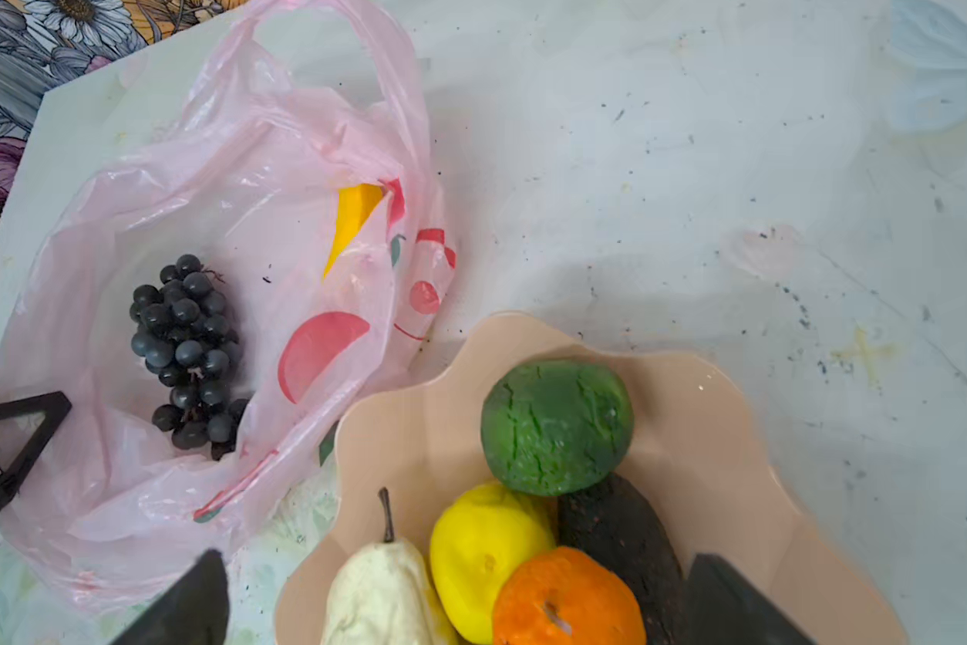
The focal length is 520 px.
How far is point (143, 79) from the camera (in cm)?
62.3
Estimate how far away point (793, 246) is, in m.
0.280
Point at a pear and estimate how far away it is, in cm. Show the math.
Position in the image: (384, 625)
Edge pixels: (326, 606), (443, 606)
Span in the image = 443 - 326 = 117 px
Real span: about 5.0 cm
Depth = focal length * real span / span in the image = 520 * 5.0 / 117 = 22.2 cm
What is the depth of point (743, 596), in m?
0.078
